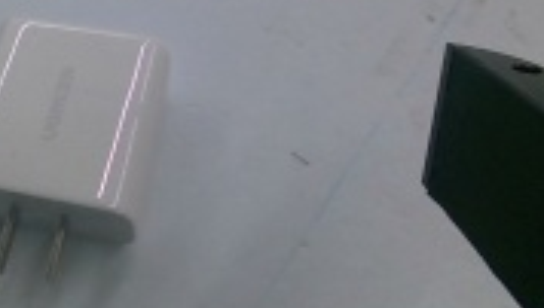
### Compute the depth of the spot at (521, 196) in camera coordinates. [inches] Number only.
3.7

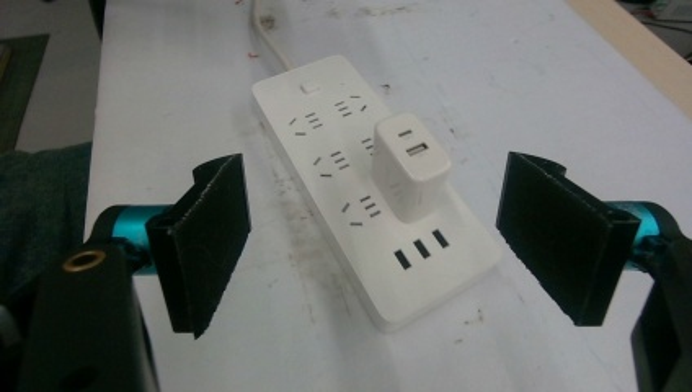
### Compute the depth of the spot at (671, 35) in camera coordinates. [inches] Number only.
66.6

